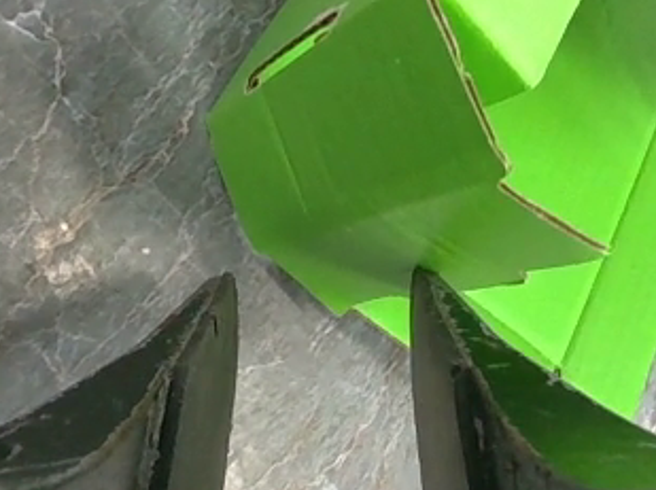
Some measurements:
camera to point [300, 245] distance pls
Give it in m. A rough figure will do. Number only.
0.15

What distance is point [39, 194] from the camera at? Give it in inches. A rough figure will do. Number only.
6

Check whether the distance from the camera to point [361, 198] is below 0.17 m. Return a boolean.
True

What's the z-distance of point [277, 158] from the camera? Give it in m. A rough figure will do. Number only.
0.14

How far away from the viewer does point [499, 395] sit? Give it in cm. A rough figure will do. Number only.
9

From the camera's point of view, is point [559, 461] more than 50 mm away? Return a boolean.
True

